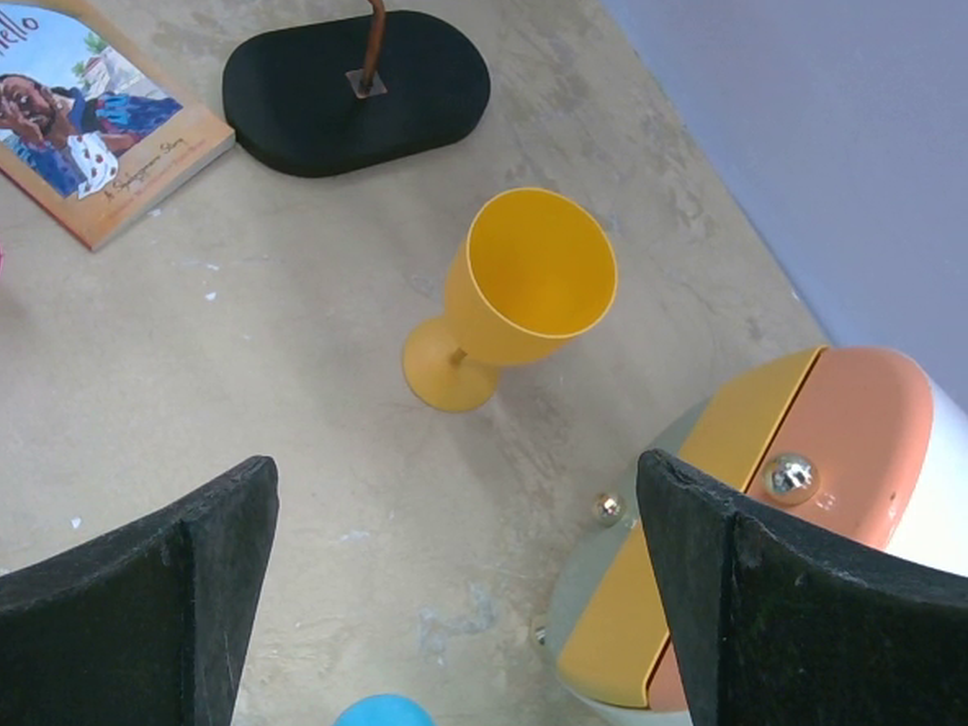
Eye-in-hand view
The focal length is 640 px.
[request] To back off from the yellow cup at (x=533, y=273), should the gripper head right or left in the camera's view?
[reply] left
[request] If the gripper's shell got scuffed by the yellow cup at (x=533, y=273), which side, left or right in the camera's view, would the scuff least likely be on?
[reply] left
